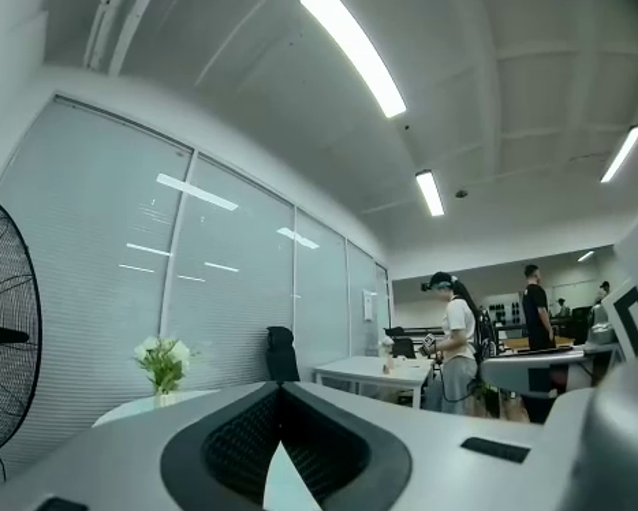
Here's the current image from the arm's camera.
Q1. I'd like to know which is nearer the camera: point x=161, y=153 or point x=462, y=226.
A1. point x=161, y=153

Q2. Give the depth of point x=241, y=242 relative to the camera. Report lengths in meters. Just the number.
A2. 1.5

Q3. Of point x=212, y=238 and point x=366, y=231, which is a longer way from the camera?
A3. point x=366, y=231

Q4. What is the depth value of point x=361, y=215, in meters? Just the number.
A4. 3.8

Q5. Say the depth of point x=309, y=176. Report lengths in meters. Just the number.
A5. 2.6

